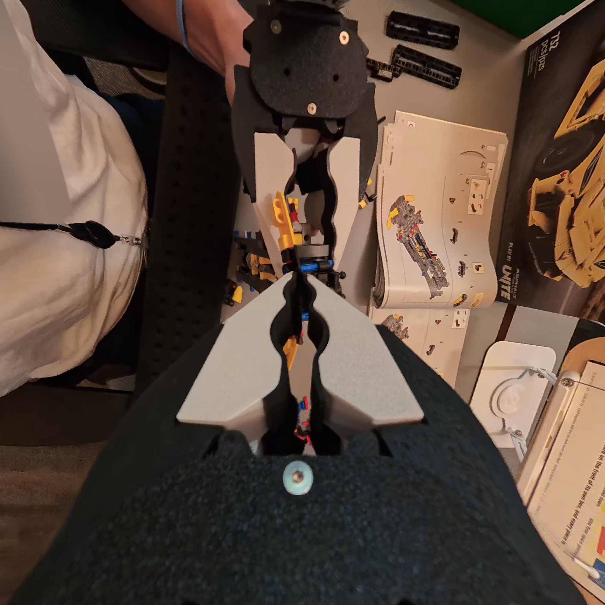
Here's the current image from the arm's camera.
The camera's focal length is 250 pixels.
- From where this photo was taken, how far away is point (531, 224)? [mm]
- roughly 386 millimeters
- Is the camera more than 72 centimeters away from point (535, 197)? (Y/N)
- N
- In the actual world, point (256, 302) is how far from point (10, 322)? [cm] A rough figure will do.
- roughly 27 centimeters
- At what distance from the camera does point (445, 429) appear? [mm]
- roughly 62 millimeters
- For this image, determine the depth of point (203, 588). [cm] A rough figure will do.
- roughly 4 centimeters
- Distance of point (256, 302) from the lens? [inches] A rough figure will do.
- roughly 4 inches
